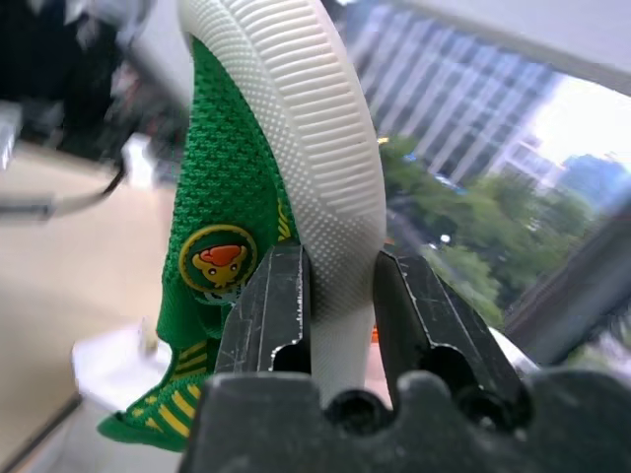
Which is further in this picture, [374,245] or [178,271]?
[178,271]

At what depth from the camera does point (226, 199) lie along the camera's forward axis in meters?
0.113

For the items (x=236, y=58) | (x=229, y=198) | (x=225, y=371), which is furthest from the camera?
(x=229, y=198)

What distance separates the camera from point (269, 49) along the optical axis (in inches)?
3.06

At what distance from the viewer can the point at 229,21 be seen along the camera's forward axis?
80 millimetres

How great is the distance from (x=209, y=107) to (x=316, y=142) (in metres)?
0.040

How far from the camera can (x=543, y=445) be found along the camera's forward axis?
0.047m

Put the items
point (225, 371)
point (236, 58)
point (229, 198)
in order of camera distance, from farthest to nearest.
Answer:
point (229, 198)
point (236, 58)
point (225, 371)

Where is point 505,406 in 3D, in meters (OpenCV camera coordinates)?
(0.027, 0.024, 0.054)

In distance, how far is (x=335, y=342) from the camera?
9.8 centimetres

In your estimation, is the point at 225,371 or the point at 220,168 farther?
the point at 220,168

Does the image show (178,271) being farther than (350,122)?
Yes

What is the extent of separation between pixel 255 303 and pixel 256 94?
44 mm

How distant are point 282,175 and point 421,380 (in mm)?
51

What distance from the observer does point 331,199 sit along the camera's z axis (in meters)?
0.083

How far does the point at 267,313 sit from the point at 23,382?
0.313m

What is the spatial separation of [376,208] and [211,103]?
53mm

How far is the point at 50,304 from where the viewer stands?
1.175ft

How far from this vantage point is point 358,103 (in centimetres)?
8.2

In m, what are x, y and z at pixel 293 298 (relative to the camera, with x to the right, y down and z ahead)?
(-0.003, 0.011, 0.070)

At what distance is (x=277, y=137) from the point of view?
83 mm

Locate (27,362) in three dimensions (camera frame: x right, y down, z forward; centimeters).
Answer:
(-21.9, 9.8, 29.6)

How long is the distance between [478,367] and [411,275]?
0.022 m
